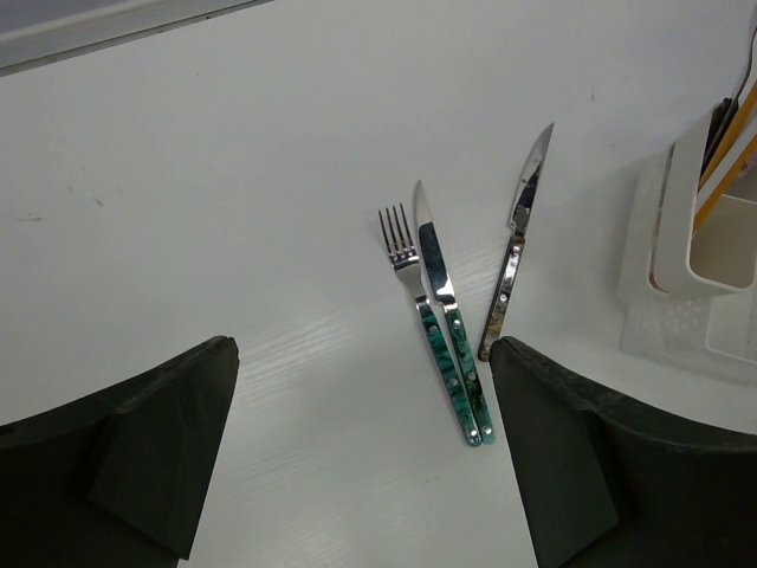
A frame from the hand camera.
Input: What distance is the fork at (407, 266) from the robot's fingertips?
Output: The gap between the jaw tips and the fork at (407, 266) is about 25.8 centimetres.
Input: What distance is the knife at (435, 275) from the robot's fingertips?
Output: The gap between the jaw tips and the knife at (435, 275) is about 26.1 centimetres.
